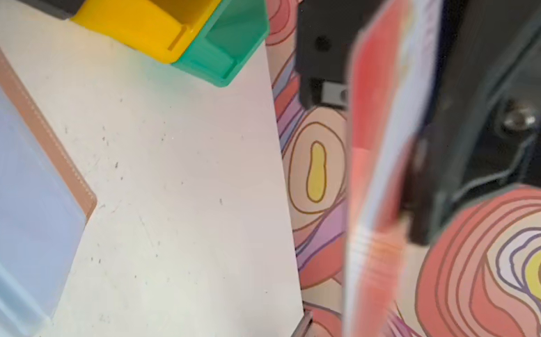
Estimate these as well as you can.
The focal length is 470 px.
From the look of it, pixel x=24, y=284 is 18.6 cm from the camera.
From the camera's viewpoint, the closer of pixel x=36, y=37 and pixel x=141, y=26 is pixel x=36, y=37.
As for pixel x=186, y=185 and pixel x=370, y=42, the farther away is pixel x=186, y=185.
The estimated depth of pixel x=529, y=88 from the camera is 15.2 cm.
A straight line from pixel x=24, y=284 to pixel x=239, y=185 would be 36.9 cm long.
